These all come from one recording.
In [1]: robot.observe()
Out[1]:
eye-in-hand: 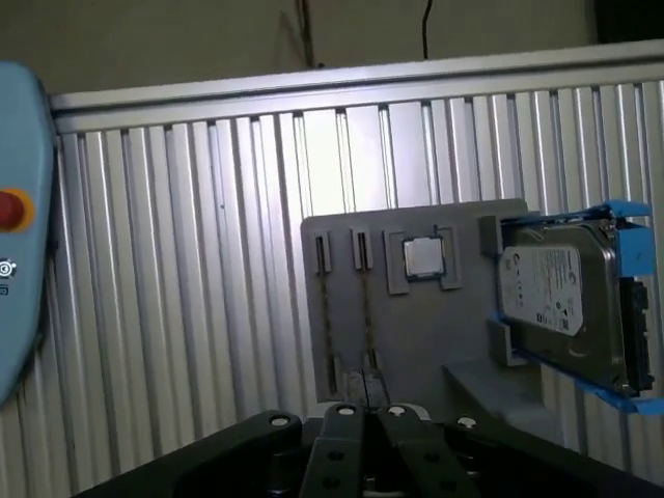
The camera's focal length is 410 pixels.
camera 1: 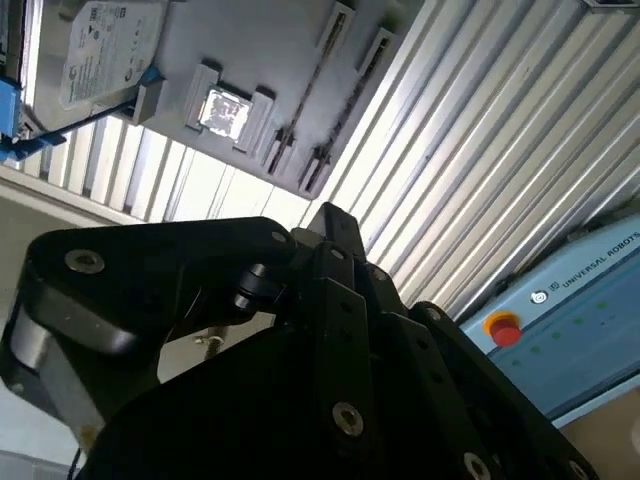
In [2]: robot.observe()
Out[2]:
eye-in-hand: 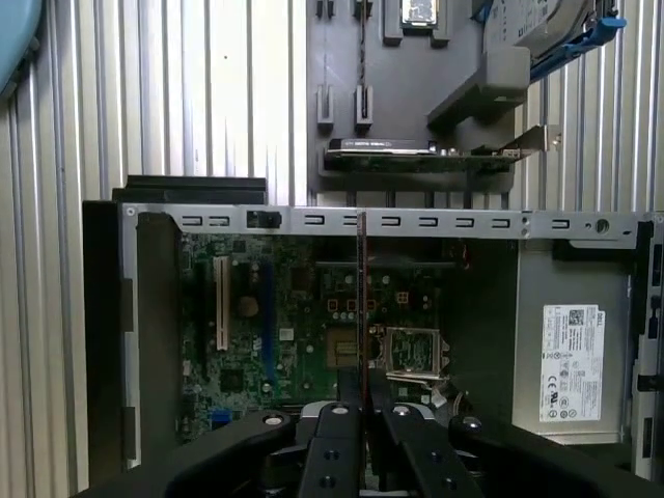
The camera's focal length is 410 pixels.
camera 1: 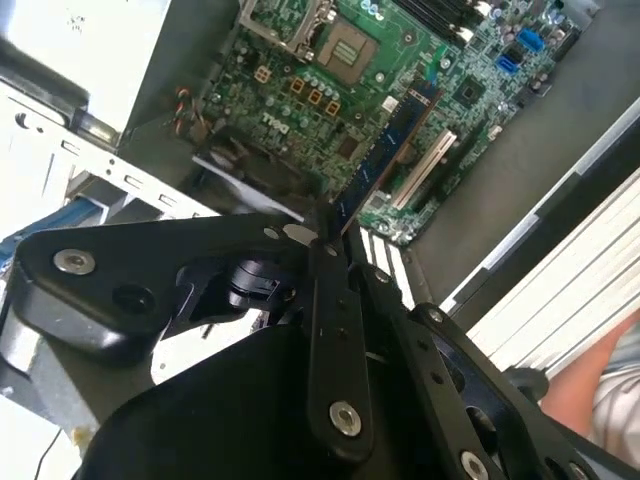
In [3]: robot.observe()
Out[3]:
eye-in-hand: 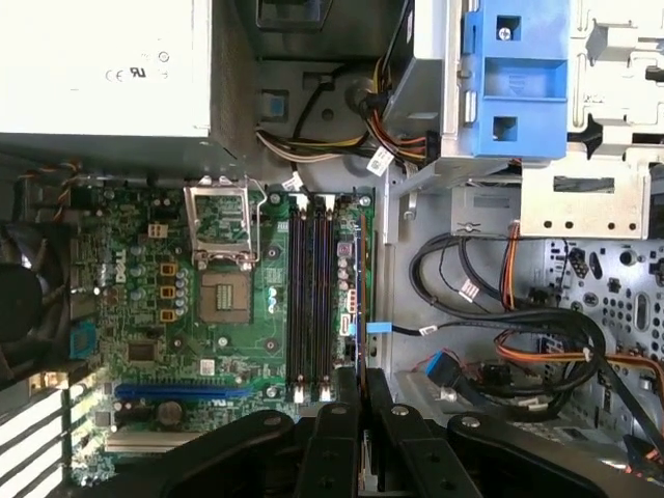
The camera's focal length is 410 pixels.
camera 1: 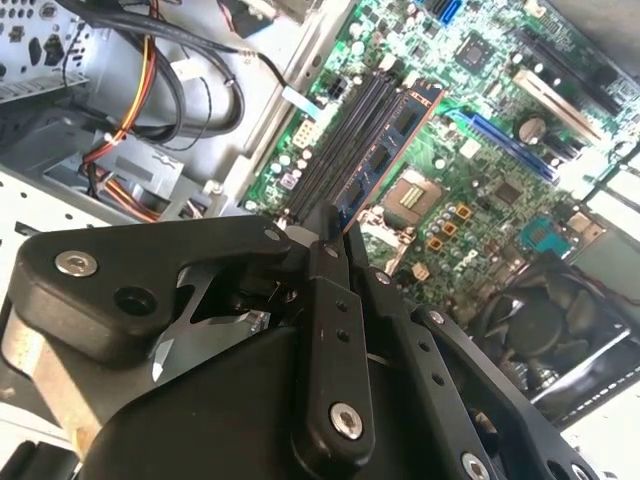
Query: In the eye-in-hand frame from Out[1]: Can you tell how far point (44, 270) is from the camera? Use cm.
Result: Around 37.1 cm.
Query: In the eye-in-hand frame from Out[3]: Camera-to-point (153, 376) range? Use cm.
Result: Around 33.3 cm.
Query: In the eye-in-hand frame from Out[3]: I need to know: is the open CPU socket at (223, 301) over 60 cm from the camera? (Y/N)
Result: N.
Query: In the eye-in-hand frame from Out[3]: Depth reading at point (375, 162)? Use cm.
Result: Around 30.5 cm.
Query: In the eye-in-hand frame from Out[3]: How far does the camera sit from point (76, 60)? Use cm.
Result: Around 18.2 cm.
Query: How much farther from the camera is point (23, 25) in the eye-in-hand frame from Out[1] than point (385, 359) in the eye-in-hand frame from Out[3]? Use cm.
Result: 81.7 cm.
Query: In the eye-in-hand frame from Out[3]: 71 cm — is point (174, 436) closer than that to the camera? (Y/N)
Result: Y.
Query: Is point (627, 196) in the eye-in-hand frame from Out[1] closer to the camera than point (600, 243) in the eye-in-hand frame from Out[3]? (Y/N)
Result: N.
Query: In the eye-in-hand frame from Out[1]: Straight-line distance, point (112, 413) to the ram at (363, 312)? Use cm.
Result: Around 25.2 cm.
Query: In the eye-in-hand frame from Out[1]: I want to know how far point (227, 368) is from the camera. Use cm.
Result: Around 37.5 cm.
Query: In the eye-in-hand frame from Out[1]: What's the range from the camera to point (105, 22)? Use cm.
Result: Around 116.3 cm.
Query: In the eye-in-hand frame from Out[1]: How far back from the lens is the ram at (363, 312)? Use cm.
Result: Around 36.6 cm.
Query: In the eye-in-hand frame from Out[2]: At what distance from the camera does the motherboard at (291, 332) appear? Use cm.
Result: Around 39.6 cm.
